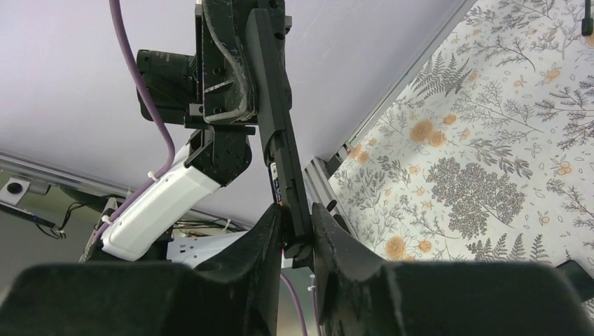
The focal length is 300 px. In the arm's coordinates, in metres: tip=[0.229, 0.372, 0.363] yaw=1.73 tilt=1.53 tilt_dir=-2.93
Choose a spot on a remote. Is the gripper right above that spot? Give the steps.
Remote: at (279, 140)
Going straight down, the gripper lands at: (556, 308)
Gap right in the image ~ 0.010 m, after correcting for the viewing angle (in raw pixels, the point is left of the landing spot)
Gap up in the image ~ 0.027 m
Image right, in the arm's axes = (cos(yaw), sin(yaw)) = (cos(1.73), sin(1.73)) = (-0.159, 0.987)
Image up, in the arm's axes = (-sin(yaw), cos(yaw)) = (-0.987, -0.159)
Move = gap right * image right + gap up * image up = 0.010 * (-0.159, 0.987) + 0.027 * (-0.987, -0.159) = (-0.028, 0.006) m
Target = tip + move = (0.229, 0.372) + (-0.028, 0.006) = (0.201, 0.378) m
Length of the move = sqrt((-0.028)**2 + 0.006**2) = 0.029 m
Lined up (within 0.02 m)? 0.029 >= 0.02, so no
